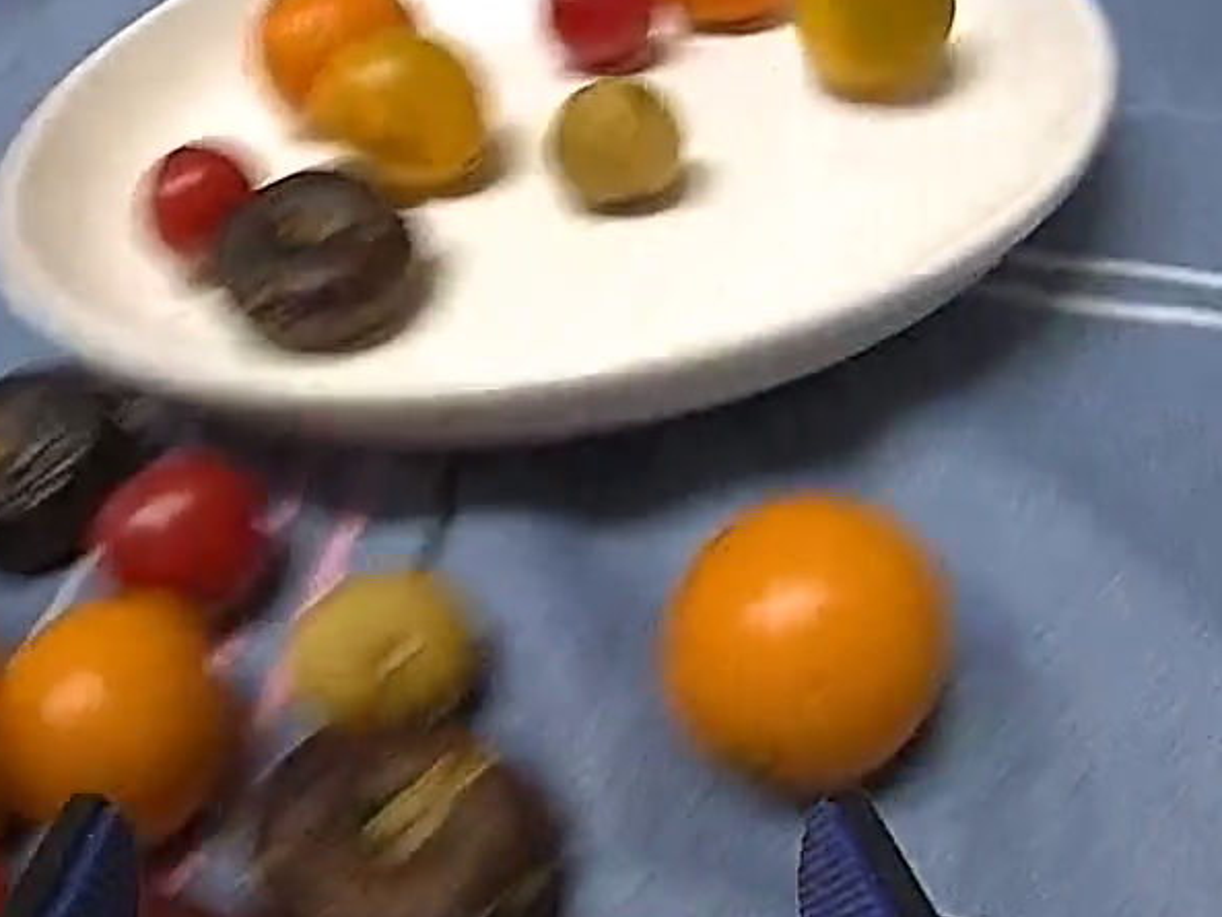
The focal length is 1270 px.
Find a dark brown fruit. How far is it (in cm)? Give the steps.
Pixel: (322, 264)
Endpoints: (258, 330), (386, 201)
Span in the image = sqrt((386 - 258)^2 + (330 - 201)^2) = 182 px
Physical span ≈ 3.7 cm
Depth = focal length * physical span / span in the image = 1270 * 3.7 / 182 = 25.8 cm
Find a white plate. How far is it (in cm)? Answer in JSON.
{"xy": [827, 225], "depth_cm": 25.1}
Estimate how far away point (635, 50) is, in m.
0.296
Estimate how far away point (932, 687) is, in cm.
15.4
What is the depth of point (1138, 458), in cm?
19.5
